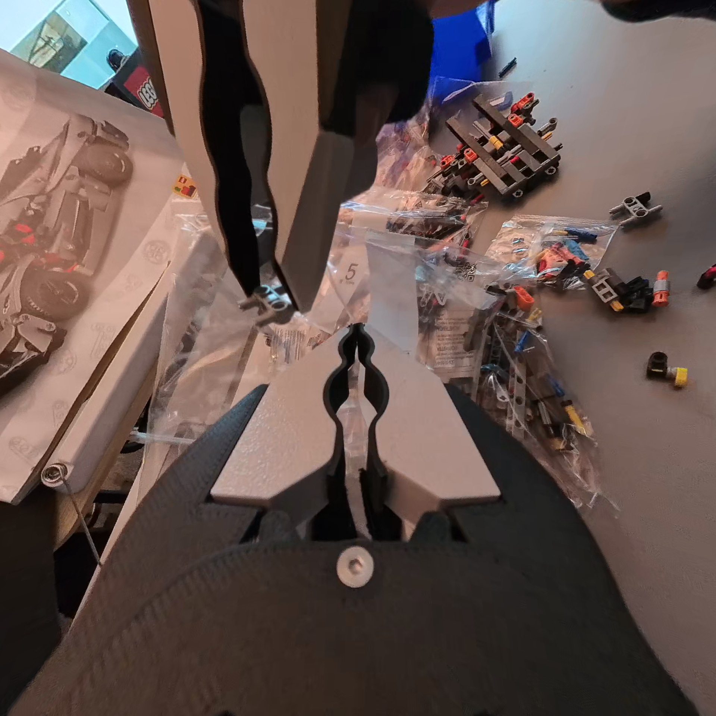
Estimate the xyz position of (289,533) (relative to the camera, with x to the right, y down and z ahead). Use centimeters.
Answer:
(-1.3, 3.3, 5.7)

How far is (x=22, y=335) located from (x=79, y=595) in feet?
5.859

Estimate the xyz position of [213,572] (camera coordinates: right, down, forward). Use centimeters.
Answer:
(-2.3, 3.5, 4.8)

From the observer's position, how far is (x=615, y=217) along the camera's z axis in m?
0.240

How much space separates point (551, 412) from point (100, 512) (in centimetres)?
236.4

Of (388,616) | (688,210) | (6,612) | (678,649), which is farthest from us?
(688,210)

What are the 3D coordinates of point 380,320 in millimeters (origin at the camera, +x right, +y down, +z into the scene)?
(14, -23, 183)

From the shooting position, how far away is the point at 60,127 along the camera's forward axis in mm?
225

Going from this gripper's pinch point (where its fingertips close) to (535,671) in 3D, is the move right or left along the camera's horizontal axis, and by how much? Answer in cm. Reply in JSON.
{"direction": "right", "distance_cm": 2.3}

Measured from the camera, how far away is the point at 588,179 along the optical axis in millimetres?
266

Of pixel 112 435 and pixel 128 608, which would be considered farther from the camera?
pixel 112 435

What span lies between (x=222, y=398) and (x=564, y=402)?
1.106 ft

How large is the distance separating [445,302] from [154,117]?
0.256 metres

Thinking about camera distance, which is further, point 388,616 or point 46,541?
point 46,541

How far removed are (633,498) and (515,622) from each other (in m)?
0.190

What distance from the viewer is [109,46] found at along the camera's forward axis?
4.030 meters

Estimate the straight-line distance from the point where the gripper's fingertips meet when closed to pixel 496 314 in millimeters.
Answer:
111

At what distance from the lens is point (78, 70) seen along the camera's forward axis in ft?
13.397

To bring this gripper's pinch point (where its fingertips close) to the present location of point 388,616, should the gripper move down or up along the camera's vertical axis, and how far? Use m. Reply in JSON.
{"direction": "down", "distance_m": 0.053}

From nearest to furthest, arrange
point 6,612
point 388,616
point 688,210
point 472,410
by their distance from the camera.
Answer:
point 388,616 < point 472,410 < point 6,612 < point 688,210

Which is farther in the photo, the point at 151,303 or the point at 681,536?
the point at 151,303

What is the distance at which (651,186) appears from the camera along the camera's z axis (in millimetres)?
235

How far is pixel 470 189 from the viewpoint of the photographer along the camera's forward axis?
0.326m

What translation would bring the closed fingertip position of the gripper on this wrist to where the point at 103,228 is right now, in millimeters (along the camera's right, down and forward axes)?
(-184, -78, 66)

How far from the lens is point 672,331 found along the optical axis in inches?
7.58

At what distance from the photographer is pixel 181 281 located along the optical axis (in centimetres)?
21.8

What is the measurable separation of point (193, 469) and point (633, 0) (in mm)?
285
